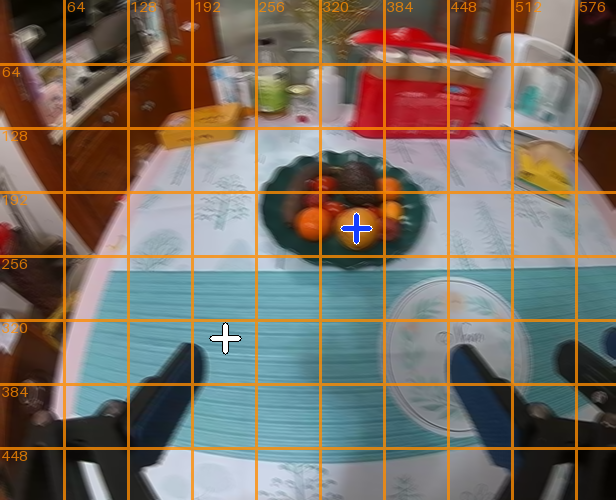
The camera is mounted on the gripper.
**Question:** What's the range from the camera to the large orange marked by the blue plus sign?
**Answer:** 35.3 cm

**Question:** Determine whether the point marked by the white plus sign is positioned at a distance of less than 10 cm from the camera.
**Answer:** No

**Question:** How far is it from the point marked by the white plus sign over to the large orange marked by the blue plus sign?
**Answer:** 20.4 cm

